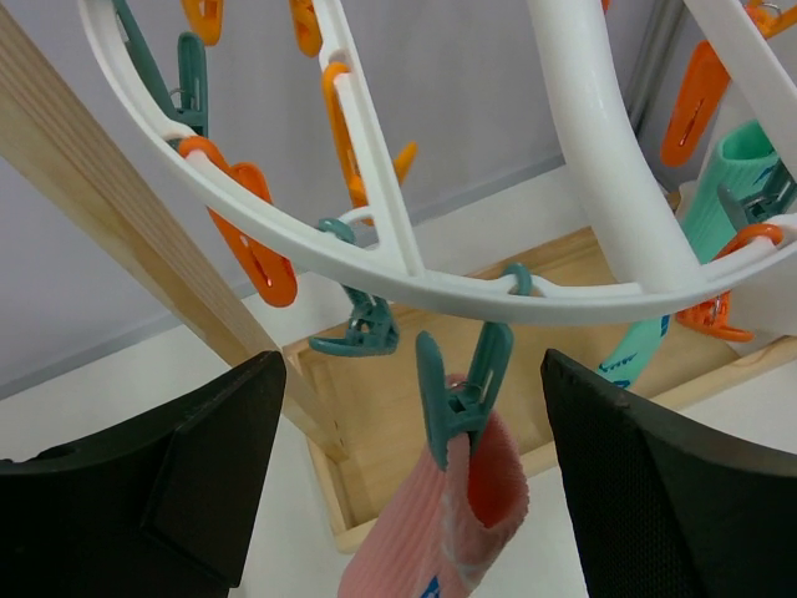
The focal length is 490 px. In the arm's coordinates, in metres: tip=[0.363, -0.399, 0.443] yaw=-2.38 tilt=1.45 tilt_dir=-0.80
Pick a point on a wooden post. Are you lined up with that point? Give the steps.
Wooden post: at (54, 142)
Spot straight below the gripper: (408, 362)
Offset right in the image: about -0.115 m
Offset up in the image: about 0.068 m
Image right, in the arm's axes = (cos(yaw), sin(yaw)) = (cos(-2.38), sin(-2.38)) = (-0.724, -0.690)
Image up, in the arm's axes = (-sin(yaw), cos(yaw)) = (0.690, -0.724)
Move = offset right * image right + offset up * image up = -0.115 * (-0.724, -0.690) + 0.068 * (0.690, -0.724) = (0.130, 0.030) m
Target = tip + move = (0.363, -0.399) + (0.130, 0.030) = (0.493, -0.369) m
Distance to move = sqrt(0.130^2 + 0.030^2) = 0.133 m
Lined up (within 0.02 m)? 0.133 >= 0.02, so no
